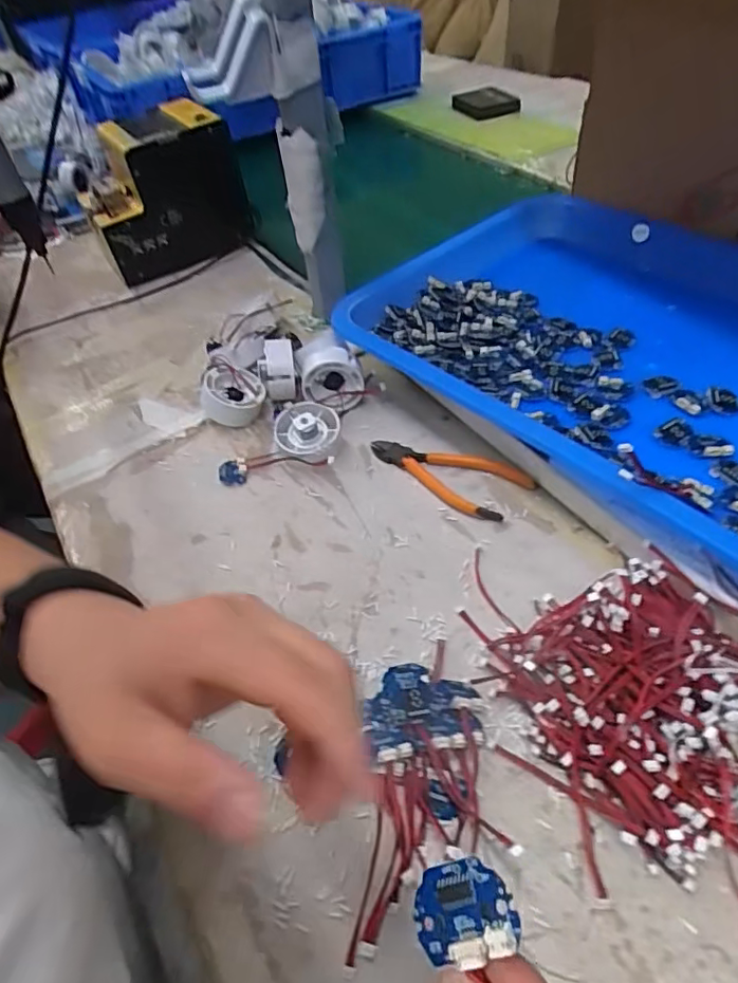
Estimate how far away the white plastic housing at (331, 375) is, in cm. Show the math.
Edges: (340, 345), (340, 414)
Physical size across the view ≈ 6.3 cm
Size in the image = 414 − 345 = 69 px
Focal length ≈ 600 px
Depth = focal length × physical size ÷ size in the image = 600 × 6.3 ÷ 69 = 54.8 cm
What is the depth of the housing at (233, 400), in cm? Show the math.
Edges: (199, 396), (266, 396)
Physical size across the view ≈ 6.0 cm
Size in the image = 266 − 199 = 67 px
Depth = focal length × physical size ÷ size in the image = 600 × 6.0 ÷ 67 = 53.7 cm
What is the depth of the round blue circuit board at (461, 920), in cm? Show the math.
Edges: (467, 856), (467, 970)
Physical size across the view ≈ 3.0 cm
Size in the image = 970 − 856 = 114 px
Depth = focal length × physical size ÷ size in the image = 600 × 3.0 ÷ 114 = 15.8 cm
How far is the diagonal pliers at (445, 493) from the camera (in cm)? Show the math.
Edges: (370, 447), (537, 487)
Physical size across the view ≈ 13.5 cm
Size in the image = √((537 − 370)² + (487 − 447)²) = 172 px
Depth = focal length × physical size ÷ size in the image = 600 × 13.5 ÷ 172 = 47.1 cm
